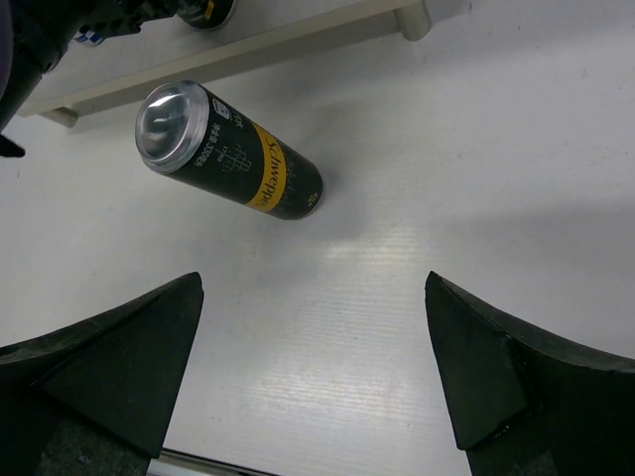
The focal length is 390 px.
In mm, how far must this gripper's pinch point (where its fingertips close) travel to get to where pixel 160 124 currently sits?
133

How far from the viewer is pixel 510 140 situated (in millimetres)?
275

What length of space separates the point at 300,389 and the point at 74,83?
388mm

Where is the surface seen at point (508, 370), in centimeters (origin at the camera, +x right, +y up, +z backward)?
(3.8, -2.8, -8.1)

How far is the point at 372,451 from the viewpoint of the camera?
279mm

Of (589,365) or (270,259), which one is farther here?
(270,259)

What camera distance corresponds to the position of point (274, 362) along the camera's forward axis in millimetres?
325

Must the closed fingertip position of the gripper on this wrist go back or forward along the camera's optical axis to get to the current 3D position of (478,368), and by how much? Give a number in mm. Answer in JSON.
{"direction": "back", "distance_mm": 53}

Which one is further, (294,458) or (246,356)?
(246,356)

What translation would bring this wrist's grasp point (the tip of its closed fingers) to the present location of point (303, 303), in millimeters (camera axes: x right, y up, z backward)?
(-13, -38, -174)

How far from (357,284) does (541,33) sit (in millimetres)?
227

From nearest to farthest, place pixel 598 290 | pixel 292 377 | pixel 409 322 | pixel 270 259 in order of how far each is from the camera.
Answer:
pixel 598 290, pixel 409 322, pixel 292 377, pixel 270 259

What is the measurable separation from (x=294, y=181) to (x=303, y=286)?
3.54 inches

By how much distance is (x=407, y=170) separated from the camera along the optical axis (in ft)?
0.996

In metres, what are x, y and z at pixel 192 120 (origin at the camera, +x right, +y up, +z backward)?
(-0.071, 0.062, -0.207)

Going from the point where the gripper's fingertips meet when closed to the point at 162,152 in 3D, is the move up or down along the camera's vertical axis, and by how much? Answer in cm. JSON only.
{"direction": "up", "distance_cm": 6.4}

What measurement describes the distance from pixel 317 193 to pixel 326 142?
5.0cm

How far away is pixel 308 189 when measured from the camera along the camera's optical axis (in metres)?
0.306

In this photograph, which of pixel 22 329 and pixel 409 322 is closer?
pixel 409 322

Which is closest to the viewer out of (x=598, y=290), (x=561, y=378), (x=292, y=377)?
(x=561, y=378)

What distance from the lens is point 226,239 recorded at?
36.8cm

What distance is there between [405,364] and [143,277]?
0.284 m

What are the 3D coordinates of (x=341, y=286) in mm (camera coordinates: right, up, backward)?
(13, -40, -311)

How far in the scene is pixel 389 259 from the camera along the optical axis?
0.298 m

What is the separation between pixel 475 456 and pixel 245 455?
0.279m

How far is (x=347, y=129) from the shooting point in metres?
0.332

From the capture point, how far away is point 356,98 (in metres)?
0.333
